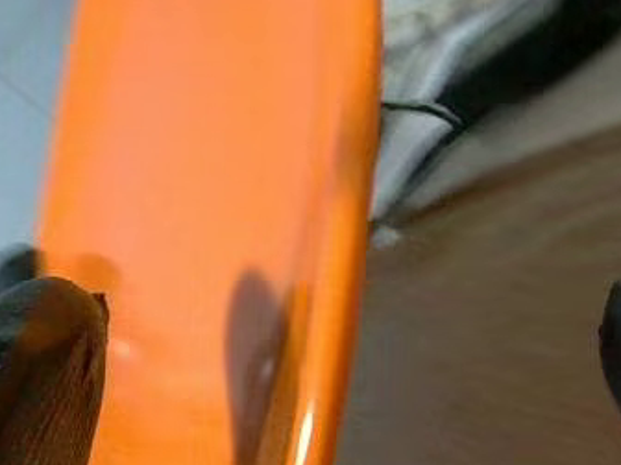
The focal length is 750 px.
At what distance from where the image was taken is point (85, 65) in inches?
9.99

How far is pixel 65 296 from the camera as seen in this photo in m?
0.091

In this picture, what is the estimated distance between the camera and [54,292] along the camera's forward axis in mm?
90

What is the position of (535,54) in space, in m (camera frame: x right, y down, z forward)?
(0.121, -0.096, 0.405)

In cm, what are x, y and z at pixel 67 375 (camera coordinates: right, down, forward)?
(-2.6, 1.6, 8.1)

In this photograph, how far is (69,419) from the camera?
0.082 meters

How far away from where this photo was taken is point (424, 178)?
0.465 metres

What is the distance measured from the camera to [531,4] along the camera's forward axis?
0.419m

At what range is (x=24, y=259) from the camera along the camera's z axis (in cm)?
27.5

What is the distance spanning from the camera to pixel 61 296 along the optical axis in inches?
3.55

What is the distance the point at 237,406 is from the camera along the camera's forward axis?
128mm
